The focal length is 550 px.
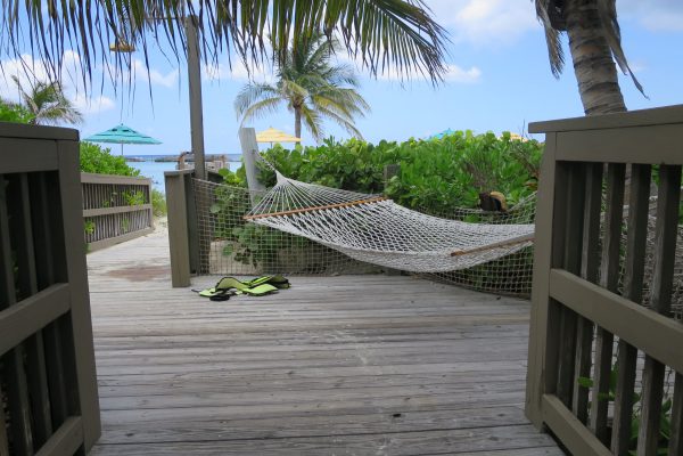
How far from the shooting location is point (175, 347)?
226 cm

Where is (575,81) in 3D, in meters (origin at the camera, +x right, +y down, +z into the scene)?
(1.22, -0.76, 2.88)

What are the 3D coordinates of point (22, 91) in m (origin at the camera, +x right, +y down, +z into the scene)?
(-0.82, -0.35, 1.42)

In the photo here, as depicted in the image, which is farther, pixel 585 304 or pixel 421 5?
pixel 421 5

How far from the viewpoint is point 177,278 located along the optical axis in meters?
3.41

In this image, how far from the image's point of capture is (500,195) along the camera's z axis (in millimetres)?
3049

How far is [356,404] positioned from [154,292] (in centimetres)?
200

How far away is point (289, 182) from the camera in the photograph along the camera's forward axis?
351cm

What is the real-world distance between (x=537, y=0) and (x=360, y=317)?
1.78 m

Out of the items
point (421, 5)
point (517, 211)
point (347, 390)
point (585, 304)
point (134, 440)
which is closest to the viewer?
point (585, 304)

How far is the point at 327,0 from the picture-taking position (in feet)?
6.41

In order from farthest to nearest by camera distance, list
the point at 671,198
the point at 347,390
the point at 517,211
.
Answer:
the point at 517,211, the point at 347,390, the point at 671,198

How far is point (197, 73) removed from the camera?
384 centimetres

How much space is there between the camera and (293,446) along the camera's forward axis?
4.75ft

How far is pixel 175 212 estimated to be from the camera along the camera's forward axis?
3377 mm

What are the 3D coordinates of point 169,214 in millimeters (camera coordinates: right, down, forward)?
(-1057, -80, 3379)

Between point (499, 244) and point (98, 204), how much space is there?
176 inches

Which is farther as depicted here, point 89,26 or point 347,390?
point 347,390

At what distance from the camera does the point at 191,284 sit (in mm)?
3500

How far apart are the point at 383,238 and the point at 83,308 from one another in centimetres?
196

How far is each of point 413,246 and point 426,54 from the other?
0.96 metres

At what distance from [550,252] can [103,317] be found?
2.22 m
